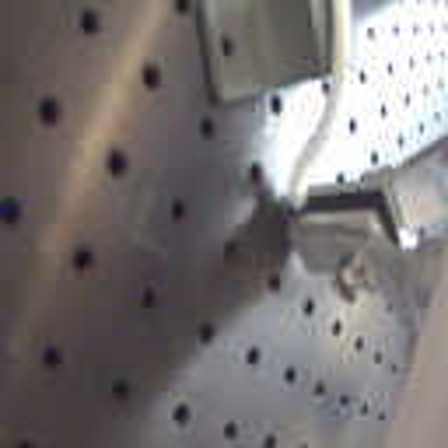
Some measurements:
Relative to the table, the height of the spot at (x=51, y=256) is 0 centimeters.
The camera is 11 centimeters above the table.
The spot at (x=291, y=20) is 2 centimeters above the table.
